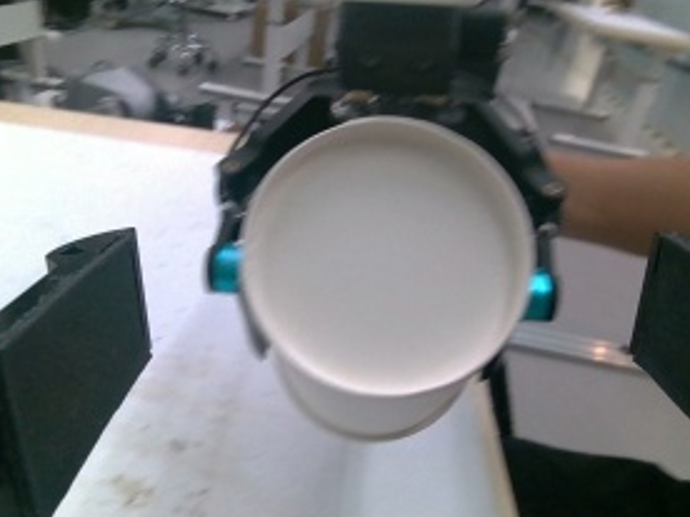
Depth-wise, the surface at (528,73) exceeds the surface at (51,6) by 73.1 centimeters.
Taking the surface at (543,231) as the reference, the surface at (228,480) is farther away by 8.0 centimeters.
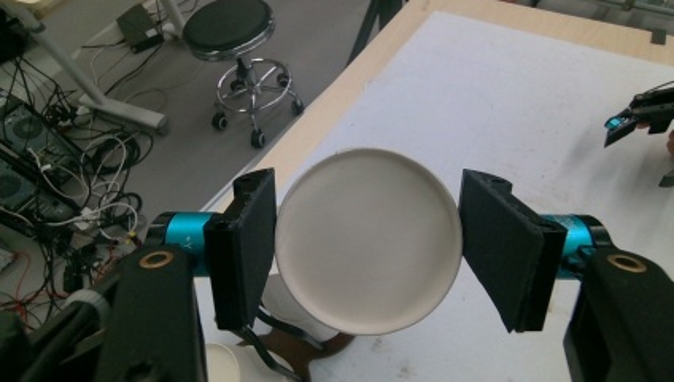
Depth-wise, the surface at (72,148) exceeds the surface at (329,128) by 84.2 centimeters.
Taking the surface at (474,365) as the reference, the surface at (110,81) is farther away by 142.2 centimeters.
